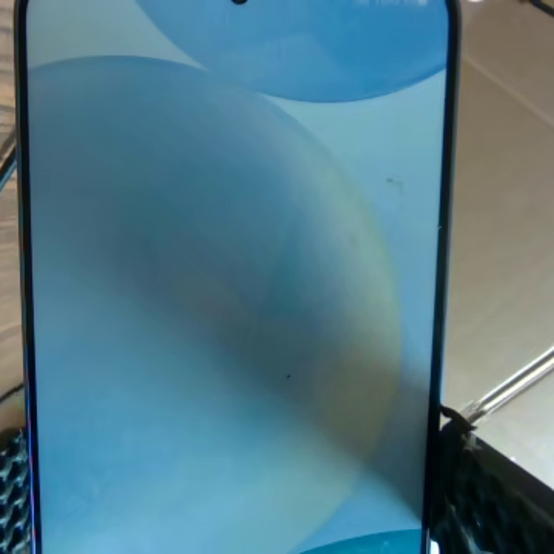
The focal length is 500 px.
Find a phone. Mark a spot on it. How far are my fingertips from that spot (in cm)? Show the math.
Where the fingertips would meet: at (208, 455), depth ≈ 9.5 cm
Phone: at (228, 293), depth ≈ 8.0 cm
Forward = object depth - fingertip depth = 8.0 - 9.5 = -1.5 cm
Right of the fingertips ≈ 0.3 cm
Down from the fingertips ≈ -3.1 cm
Total distance = √(forward² + right² + down²) = √((-1.5)² + 0.3² + (-3.1)²) = 3.5 cm
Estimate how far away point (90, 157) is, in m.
0.075
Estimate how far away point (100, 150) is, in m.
0.074
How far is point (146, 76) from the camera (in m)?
0.071
